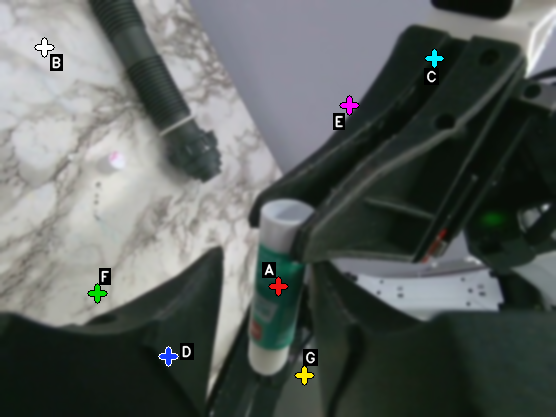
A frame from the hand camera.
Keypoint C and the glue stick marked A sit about 12.1 cm from each other.
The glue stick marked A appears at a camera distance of 12.5 cm.
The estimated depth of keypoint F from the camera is 33.2 cm.
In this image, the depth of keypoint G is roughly 61.9 cm.
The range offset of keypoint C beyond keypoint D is 7.9 cm.
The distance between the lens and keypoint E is 64.0 cm.
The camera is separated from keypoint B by 34.3 cm.
